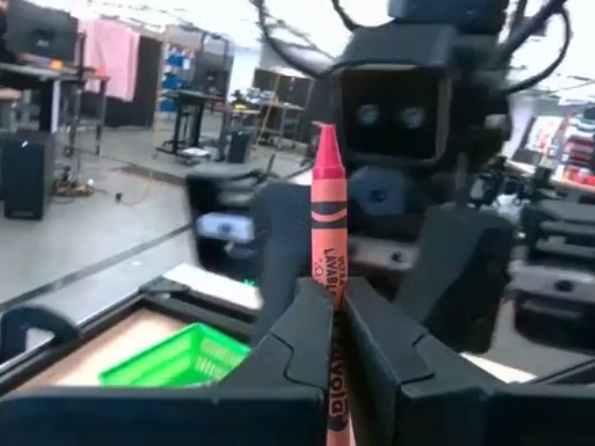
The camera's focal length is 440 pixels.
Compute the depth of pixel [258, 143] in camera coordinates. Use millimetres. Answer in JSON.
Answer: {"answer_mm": 5758}
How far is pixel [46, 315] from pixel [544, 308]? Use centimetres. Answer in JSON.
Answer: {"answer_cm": 53.7}
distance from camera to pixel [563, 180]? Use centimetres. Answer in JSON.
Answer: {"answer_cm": 368.7}
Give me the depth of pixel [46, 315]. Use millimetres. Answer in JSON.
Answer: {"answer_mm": 523}
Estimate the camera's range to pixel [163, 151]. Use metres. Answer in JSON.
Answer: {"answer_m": 5.916}
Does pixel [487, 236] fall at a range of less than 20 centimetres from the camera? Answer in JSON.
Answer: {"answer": true}
